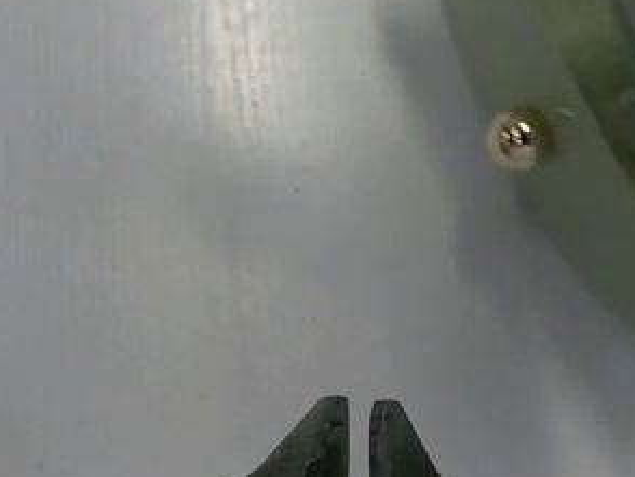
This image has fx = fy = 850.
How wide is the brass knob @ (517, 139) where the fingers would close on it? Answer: Looks like 0.022 meters.
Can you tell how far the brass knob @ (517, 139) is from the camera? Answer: The brass knob @ (517, 139) sits about 0.288 meters away.
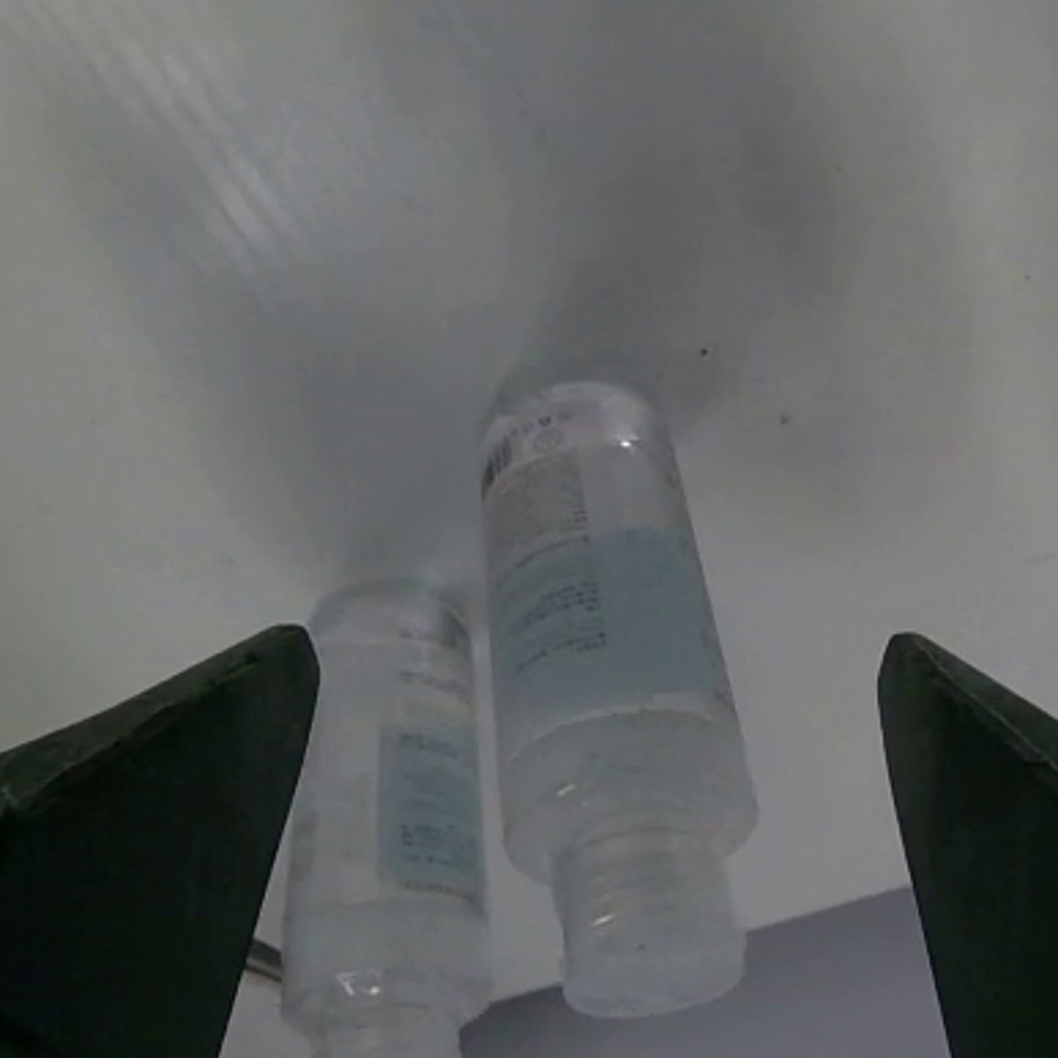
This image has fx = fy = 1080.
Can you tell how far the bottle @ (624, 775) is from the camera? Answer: The bottle @ (624, 775) sits about 0.156 meters away.
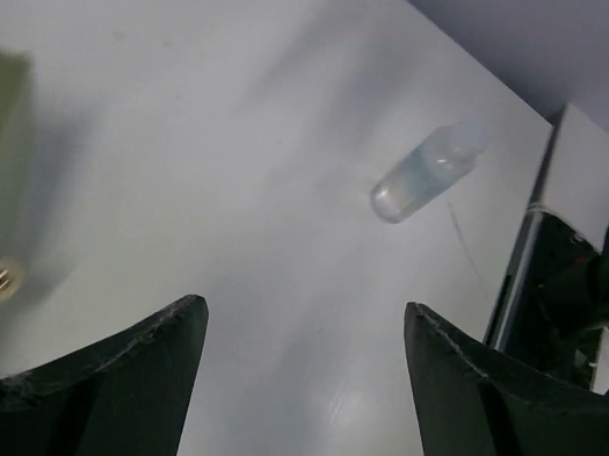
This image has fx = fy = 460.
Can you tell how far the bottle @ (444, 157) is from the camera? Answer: The bottle @ (444, 157) sits about 0.327 meters away.
